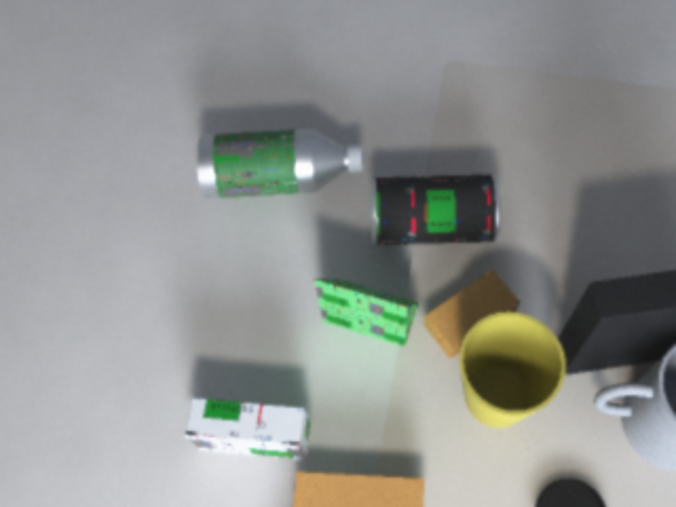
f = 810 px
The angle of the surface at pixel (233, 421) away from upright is 90 degrees.
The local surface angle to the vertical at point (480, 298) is 90 degrees.
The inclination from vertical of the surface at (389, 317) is 0 degrees.
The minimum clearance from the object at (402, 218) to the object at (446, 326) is 2.9 cm.
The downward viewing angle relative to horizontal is 66 degrees.
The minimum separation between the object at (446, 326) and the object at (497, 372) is 1.8 cm.
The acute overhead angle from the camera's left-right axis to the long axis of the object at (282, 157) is 2 degrees.
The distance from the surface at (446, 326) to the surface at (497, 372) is 6.4 cm.
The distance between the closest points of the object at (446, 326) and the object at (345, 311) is 1.1 cm.
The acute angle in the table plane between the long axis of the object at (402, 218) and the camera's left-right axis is 0 degrees.
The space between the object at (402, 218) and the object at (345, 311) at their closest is 4.2 cm.
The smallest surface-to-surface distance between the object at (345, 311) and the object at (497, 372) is 5.3 cm.
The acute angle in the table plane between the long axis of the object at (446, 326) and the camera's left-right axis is 34 degrees.
